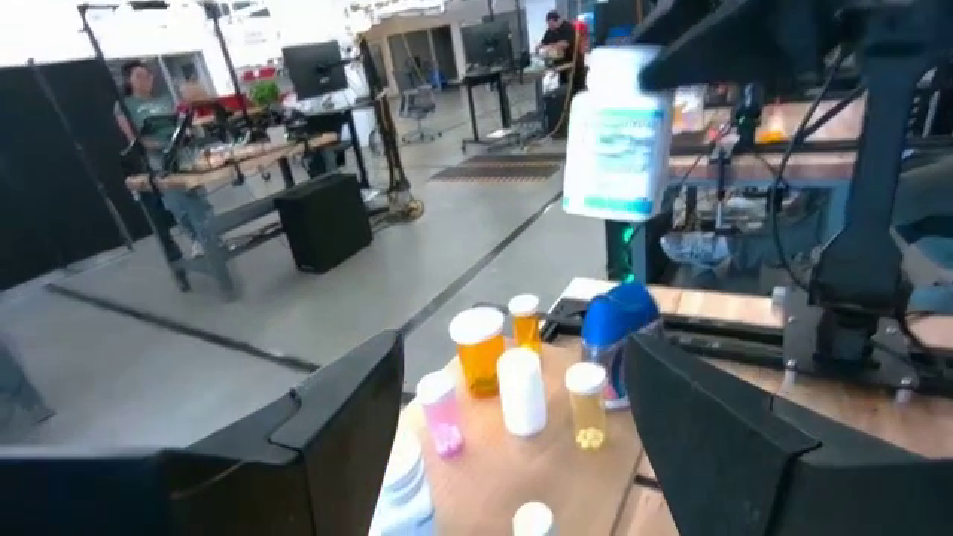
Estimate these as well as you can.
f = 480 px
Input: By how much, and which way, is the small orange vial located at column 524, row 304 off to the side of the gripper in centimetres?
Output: To line the gripper up with the small orange vial located at column 524, row 304, it needs to move 2.9 cm right.
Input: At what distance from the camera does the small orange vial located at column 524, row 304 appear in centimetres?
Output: Looking through the camera, the small orange vial located at column 524, row 304 is about 43.6 cm away.
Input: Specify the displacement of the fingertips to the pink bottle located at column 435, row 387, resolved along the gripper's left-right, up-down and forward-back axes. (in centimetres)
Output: Your fingertips get to the pink bottle located at column 435, row 387 if you move the hand 4.2 cm left, 14.1 cm down and 20.0 cm forward.
